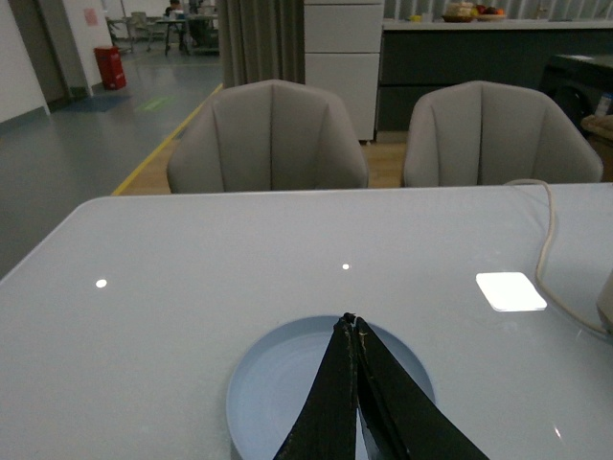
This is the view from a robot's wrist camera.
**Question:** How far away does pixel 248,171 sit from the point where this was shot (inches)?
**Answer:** 38.2 in

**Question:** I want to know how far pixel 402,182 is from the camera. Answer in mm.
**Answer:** 883 mm

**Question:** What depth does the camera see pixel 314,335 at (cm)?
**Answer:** 44.4 cm

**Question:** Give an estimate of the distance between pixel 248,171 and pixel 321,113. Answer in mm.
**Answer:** 230 mm

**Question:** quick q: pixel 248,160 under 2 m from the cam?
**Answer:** yes

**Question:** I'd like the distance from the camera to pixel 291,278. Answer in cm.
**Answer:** 55.8 cm

